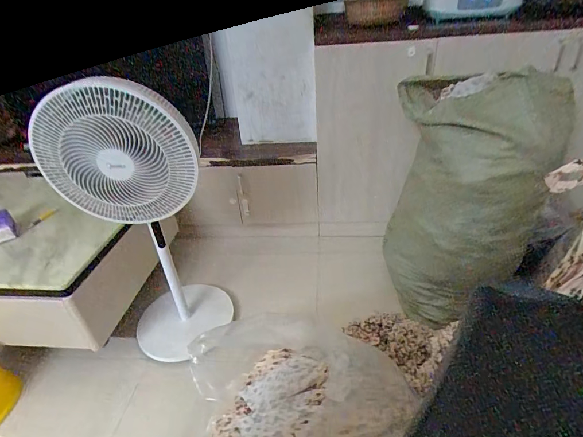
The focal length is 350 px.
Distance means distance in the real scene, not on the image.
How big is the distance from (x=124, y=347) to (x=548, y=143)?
4.732 ft

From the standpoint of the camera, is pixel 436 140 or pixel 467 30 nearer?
pixel 436 140

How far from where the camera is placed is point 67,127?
2.457ft

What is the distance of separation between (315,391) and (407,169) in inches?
38.34

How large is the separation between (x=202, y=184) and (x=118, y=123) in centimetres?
66.8

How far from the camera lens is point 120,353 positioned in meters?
1.207

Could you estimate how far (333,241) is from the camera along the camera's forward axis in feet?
5.569

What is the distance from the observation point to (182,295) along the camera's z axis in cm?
131.9

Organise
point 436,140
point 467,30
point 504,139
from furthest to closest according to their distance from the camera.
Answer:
point 467,30 > point 436,140 > point 504,139

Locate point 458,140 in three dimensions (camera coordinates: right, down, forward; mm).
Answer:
(476, -224, 1005)

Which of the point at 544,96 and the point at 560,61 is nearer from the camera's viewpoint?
the point at 544,96

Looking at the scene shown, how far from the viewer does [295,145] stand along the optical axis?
58.44 inches

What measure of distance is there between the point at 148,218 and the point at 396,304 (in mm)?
952

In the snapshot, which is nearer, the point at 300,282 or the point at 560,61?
the point at 560,61

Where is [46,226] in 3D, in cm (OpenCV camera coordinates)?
(-84.1, 2.9, 120.8)

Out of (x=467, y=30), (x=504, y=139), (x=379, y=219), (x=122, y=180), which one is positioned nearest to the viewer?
(x=122, y=180)

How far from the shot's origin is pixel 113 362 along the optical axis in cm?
119.4

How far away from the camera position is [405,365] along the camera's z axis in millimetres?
1027

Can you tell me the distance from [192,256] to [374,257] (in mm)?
872

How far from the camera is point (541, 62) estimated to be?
1076 mm

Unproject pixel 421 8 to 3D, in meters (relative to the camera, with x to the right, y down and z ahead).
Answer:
(0.419, -0.678, 1.134)

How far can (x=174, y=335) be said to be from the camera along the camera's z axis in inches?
52.91

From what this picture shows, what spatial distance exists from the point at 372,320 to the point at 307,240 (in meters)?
0.592
